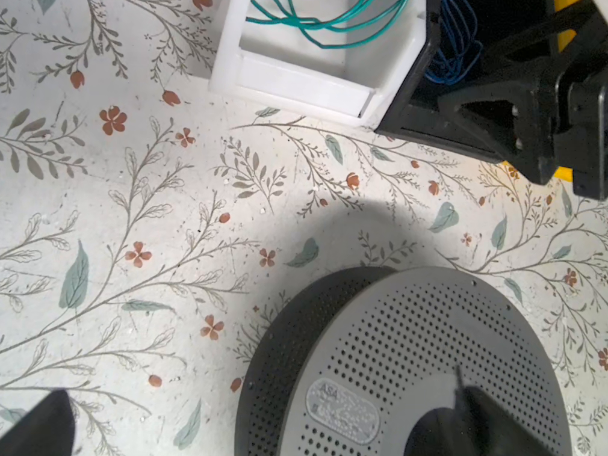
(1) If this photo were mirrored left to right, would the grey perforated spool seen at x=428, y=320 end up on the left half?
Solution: Yes
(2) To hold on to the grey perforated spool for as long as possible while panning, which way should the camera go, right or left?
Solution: Right
